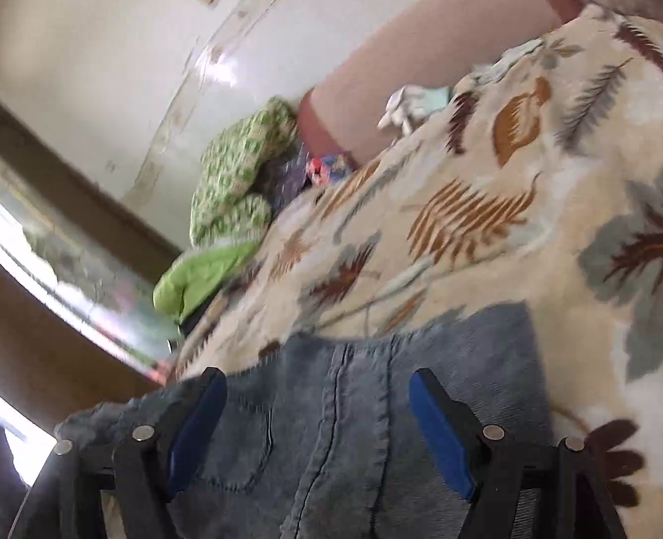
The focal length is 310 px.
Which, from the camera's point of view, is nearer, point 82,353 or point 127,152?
point 82,353

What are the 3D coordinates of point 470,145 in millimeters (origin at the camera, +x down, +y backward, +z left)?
(-165, -352, -185)

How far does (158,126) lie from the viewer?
38.52 inches

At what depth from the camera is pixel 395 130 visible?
1.952 ft

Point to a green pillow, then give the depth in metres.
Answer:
(206,275), 0.743 metres

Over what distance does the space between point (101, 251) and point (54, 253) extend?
22.4 centimetres

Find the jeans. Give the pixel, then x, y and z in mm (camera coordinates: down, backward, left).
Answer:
(458,364), at (53, -158, -73)

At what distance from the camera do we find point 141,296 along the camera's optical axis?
42.93 inches

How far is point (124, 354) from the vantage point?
3.057ft

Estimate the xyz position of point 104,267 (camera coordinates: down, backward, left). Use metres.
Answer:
(-0.024, -1.009, 0.935)

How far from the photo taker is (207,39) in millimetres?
737

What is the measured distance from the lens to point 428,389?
0.095 m

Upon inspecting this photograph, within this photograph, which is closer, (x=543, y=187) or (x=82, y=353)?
(x=543, y=187)

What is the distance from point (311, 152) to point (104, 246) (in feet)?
3.229

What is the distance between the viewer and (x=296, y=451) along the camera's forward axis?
22.4 centimetres

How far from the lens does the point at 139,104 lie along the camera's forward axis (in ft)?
2.974

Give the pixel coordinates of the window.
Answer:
(42, 255)

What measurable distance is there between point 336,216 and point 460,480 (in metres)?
0.512

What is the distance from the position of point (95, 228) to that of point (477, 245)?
1399 millimetres

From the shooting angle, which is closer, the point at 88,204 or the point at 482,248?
the point at 482,248
